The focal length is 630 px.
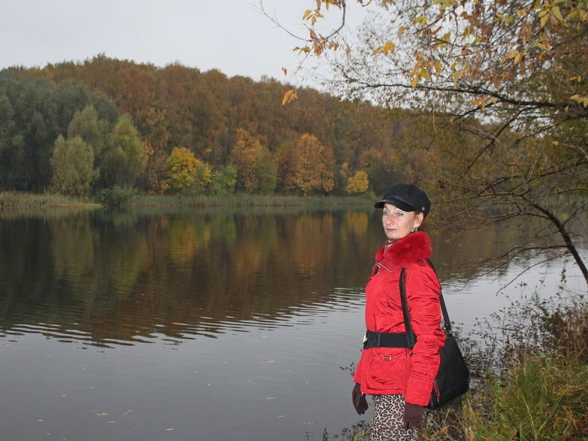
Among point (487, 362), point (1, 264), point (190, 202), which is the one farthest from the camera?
point (190, 202)

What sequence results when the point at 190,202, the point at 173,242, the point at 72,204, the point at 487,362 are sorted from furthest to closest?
1. the point at 190,202
2. the point at 72,204
3. the point at 173,242
4. the point at 487,362

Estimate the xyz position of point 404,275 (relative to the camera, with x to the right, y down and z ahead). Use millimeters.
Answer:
(588, 294, 3362)

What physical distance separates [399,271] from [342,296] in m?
12.5

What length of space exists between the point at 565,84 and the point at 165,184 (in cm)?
7270

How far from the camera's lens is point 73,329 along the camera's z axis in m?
11.8

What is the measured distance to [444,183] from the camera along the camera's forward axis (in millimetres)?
8233

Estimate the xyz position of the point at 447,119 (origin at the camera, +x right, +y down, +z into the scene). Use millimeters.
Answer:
(2074, -1357, 8525)

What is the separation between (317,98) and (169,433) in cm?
545

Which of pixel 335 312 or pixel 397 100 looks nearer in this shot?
pixel 397 100

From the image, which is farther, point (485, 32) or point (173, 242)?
point (173, 242)

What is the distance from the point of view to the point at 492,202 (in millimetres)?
8168

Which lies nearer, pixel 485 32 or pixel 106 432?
pixel 485 32

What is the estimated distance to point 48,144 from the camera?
64.1 meters

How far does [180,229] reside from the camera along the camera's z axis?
36612 millimetres

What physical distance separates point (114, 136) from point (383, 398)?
63934 millimetres

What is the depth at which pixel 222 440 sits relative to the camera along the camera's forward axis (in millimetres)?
6793

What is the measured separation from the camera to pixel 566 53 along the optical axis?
22.4 feet

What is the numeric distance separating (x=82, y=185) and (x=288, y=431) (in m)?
56.8

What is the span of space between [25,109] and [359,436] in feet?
216

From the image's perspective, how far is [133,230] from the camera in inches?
1379

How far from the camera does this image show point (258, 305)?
14438 mm

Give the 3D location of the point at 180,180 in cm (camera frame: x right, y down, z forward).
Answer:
(-1414, -501, 7777)
